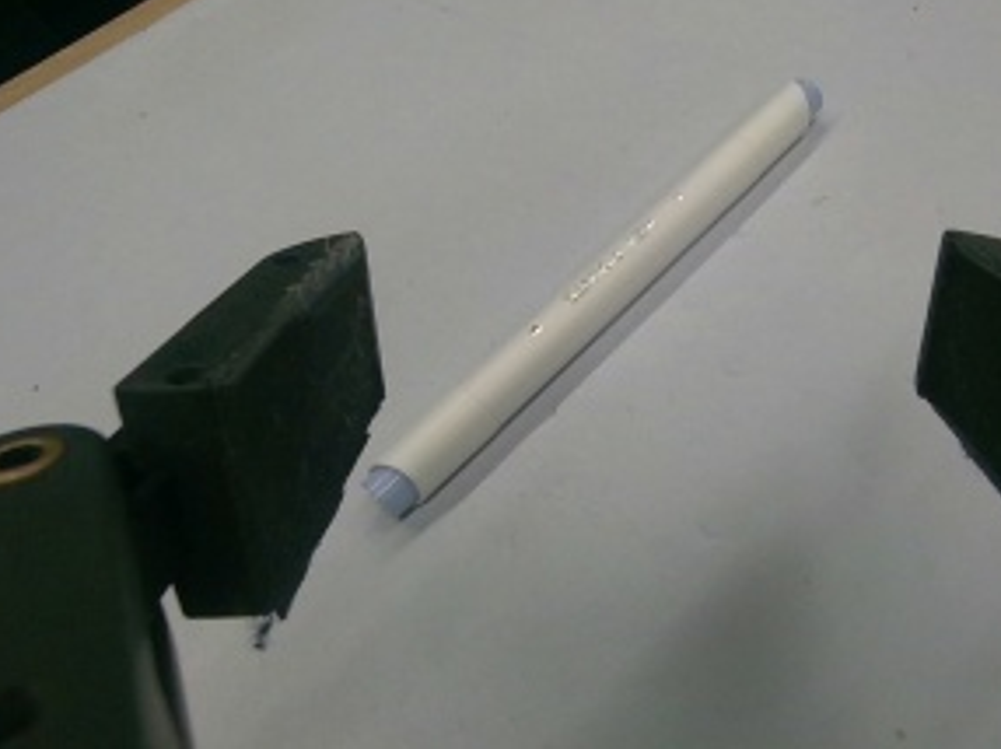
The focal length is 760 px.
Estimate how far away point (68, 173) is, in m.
0.290
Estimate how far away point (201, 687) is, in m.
0.147
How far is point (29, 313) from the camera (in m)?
0.239
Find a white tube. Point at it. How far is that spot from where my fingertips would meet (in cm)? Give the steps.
Where the fingertips would meet: pixel (646, 297), depth ~ 10.8 cm
White tube: pixel (484, 400), depth ~ 16.0 cm
Forward = object depth - fingertip depth = 16.0 - 10.8 = 5.2 cm
Right of the fingertips ~ -3.2 cm
Down from the fingertips ~ 2.0 cm
Distance = sqrt(forward**2 + right**2 + down**2) = sqrt(5.2**2 + (-3.2)**2 + 2.0**2) = 6.4 cm
